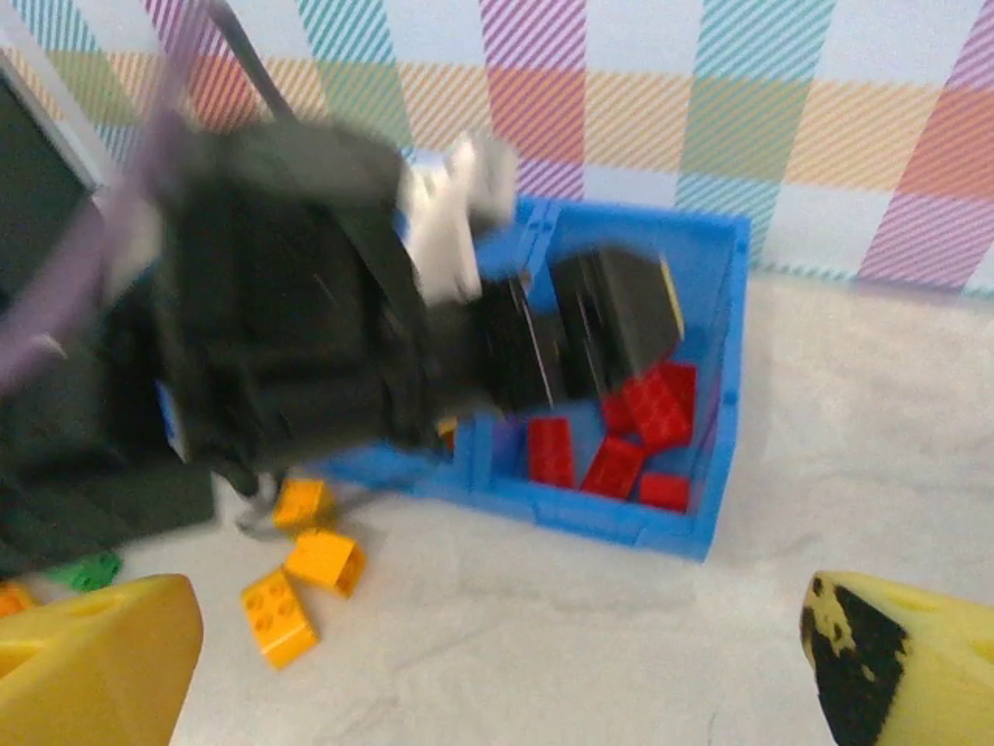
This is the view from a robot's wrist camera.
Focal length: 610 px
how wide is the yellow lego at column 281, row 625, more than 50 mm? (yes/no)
no

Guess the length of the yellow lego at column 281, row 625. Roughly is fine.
57 mm

